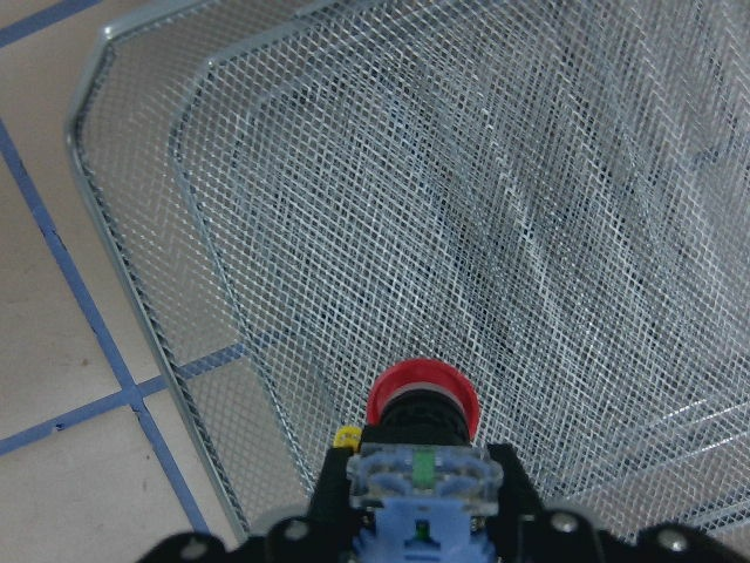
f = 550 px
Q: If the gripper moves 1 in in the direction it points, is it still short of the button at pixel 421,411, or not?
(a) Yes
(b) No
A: (b) No
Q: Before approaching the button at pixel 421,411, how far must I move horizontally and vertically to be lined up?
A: 0.1 in right and 0.6 in up.
